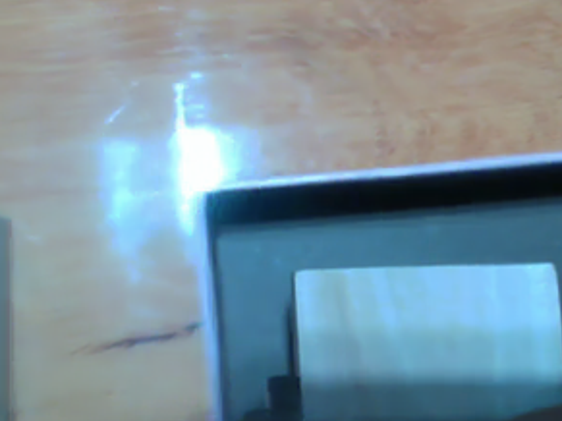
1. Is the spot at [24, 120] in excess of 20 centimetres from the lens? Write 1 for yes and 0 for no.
1
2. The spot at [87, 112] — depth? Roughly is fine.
34 centimetres
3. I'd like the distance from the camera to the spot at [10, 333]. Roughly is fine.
33 centimetres
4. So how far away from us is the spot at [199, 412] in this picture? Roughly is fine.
34 centimetres
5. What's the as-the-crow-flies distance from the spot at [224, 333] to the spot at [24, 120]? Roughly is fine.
11 centimetres
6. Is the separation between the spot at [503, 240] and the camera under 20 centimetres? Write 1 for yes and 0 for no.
0
